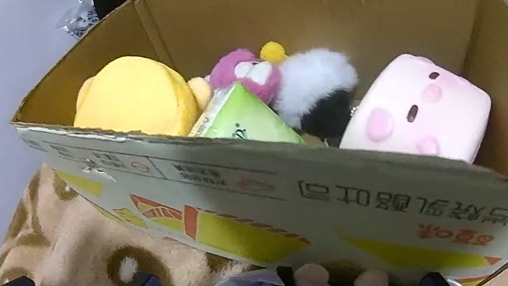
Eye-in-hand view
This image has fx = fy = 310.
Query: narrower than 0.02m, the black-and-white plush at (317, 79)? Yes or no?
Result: no
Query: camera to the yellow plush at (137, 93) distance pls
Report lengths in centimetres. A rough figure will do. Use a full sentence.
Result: The yellow plush at (137, 93) appears at a camera distance of 13cm.
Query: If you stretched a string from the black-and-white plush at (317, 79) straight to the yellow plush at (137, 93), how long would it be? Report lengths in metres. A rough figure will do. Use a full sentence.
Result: The straight-line distance between the black-and-white plush at (317, 79) and the yellow plush at (137, 93) is 0.10m.
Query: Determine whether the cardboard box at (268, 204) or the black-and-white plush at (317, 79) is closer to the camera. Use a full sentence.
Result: In the depth comparison of the cardboard box at (268, 204) and the black-and-white plush at (317, 79), the closer one is the cardboard box.
